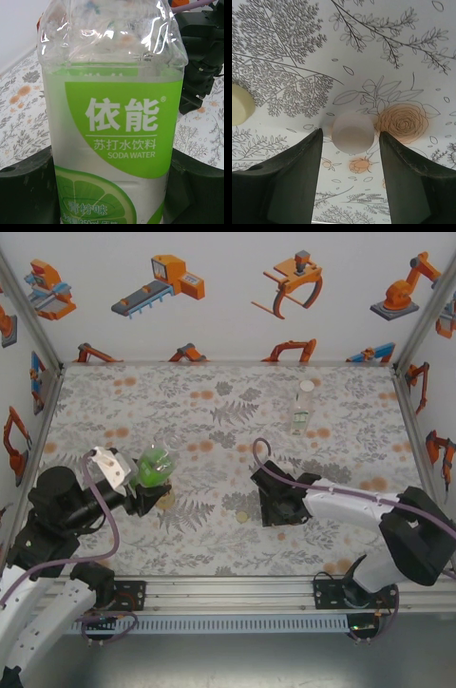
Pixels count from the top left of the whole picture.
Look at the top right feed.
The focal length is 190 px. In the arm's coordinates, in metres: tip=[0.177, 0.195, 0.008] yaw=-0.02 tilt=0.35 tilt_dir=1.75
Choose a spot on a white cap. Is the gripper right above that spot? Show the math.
White cap: at (352, 132)
Going straight down, the gripper lands at: (350, 133)
Error right in the image: about 0.003 m
Error up in the image: about 0.010 m
Image right, in the arm's axes = (cos(yaw), sin(yaw)) = (cos(-0.02), sin(-0.02)) = (1.000, -0.020)
Image up, in the arm's axes = (-sin(yaw), cos(yaw)) = (0.020, 1.000)
Move = error right * image right + error up * image up = 0.003 * (1.000, -0.020) + 0.010 * (0.020, 1.000) = (0.003, 0.010) m
New position = tip + move = (0.177, 0.195) + (0.003, 0.010) = (0.180, 0.205) m
Length of the move = sqrt(0.003^2 + 0.010^2) = 0.010 m
Lined up (within 0.02 m)? 0.010 < 0.02, so yes
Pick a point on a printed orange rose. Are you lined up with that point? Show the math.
Printed orange rose: at (404, 122)
Going straight down, the gripper lands at: (350, 133)
Error right in the image: about 0.042 m
Error up in the image: about 0.012 m
Image right, in the arm's axes = (cos(yaw), sin(yaw)) = (cos(-0.02), sin(-0.02)) = (1.000, -0.020)
Image up, in the arm's axes = (-sin(yaw), cos(yaw)) = (0.020, 1.000)
Move = error right * image right + error up * image up = 0.042 * (1.000, -0.020) + 0.012 * (0.020, 1.000) = (0.042, 0.011) m
New position = tip + move = (0.177, 0.195) + (0.042, 0.011) = (0.219, 0.206) m
Length of the move = sqrt(0.042^2 + 0.011^2) = 0.043 m
Lined up (within 0.02 m)? 0.043 >= 0.02, so no
